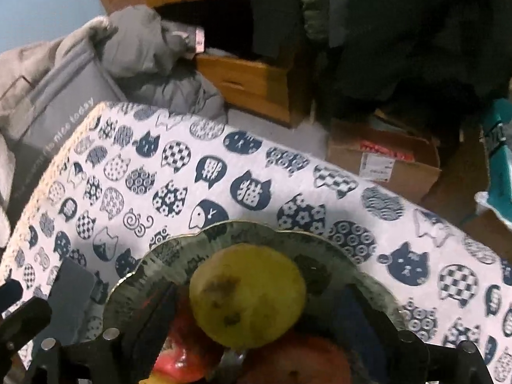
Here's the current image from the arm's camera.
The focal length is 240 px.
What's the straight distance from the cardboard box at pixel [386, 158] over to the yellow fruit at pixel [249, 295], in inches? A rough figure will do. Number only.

18

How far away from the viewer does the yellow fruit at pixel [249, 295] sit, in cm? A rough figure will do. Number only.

11

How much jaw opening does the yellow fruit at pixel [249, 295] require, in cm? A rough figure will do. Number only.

6

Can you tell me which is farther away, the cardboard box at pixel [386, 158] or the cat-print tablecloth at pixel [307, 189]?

cardboard box

